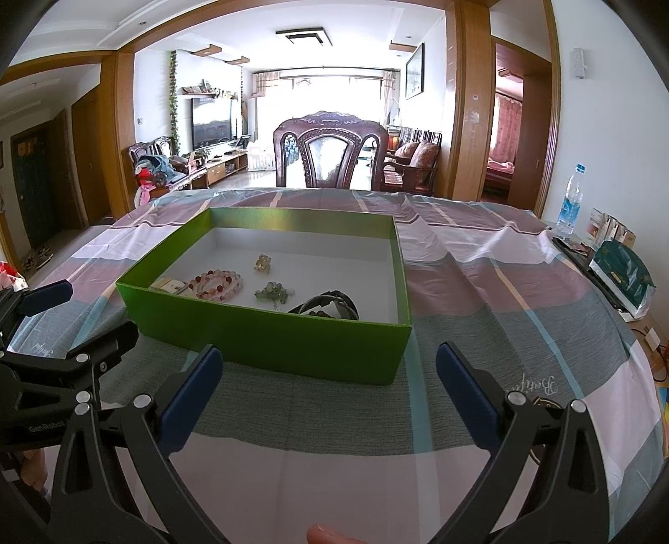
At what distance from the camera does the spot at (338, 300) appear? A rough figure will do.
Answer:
about 24 cm
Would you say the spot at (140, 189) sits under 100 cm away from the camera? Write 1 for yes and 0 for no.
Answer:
0
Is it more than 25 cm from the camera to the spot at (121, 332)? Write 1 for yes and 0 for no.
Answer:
0
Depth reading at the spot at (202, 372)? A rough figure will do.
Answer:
about 8 cm
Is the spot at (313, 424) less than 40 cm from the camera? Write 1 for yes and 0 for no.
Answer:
1
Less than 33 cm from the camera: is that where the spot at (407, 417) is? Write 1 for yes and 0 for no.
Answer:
1
